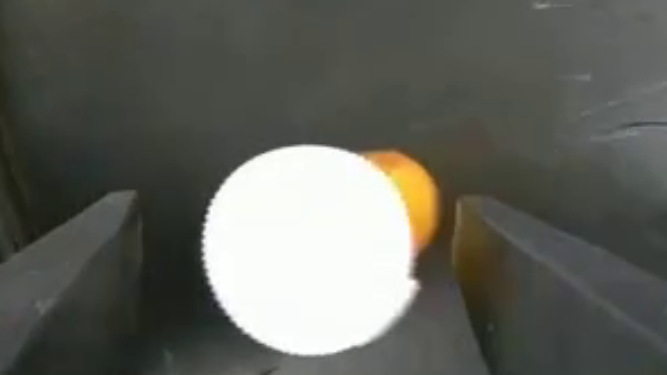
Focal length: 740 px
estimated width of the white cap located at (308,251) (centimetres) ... 3
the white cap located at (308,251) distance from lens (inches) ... 4
